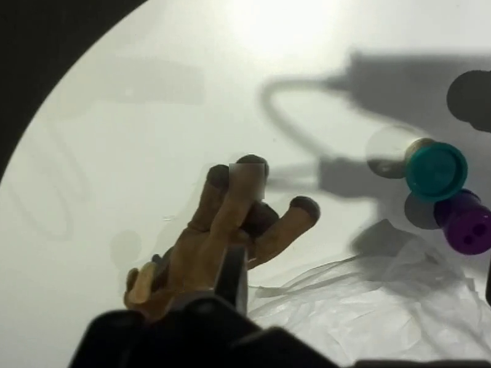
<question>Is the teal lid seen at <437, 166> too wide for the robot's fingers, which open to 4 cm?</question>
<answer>yep</answer>
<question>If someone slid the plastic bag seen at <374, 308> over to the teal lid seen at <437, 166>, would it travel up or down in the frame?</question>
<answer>up</answer>
